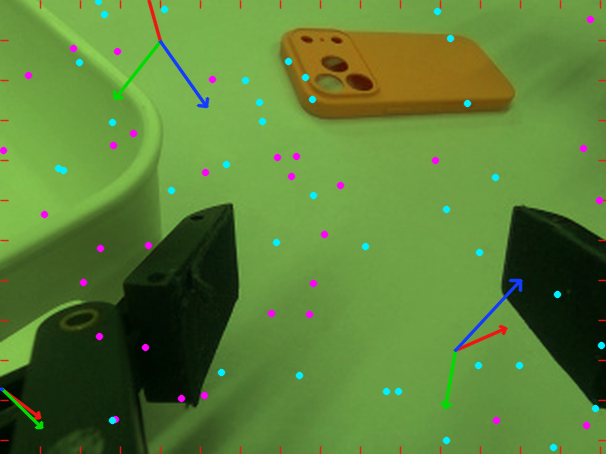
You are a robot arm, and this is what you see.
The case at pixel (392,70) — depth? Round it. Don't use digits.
twenty-six centimetres

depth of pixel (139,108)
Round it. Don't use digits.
eight centimetres

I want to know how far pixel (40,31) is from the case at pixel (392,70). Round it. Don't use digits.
twenty-one centimetres

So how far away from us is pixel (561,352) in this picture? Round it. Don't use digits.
nine centimetres

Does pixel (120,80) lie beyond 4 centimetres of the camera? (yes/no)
yes

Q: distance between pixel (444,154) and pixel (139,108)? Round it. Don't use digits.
twenty centimetres

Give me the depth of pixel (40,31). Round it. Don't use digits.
ten centimetres

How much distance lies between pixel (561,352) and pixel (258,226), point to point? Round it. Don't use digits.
thirteen centimetres

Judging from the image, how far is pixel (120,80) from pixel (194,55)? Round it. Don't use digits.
nineteen centimetres

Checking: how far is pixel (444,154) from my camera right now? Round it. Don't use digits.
twenty-four centimetres

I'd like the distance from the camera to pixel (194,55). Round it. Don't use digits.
twenty-five centimetres

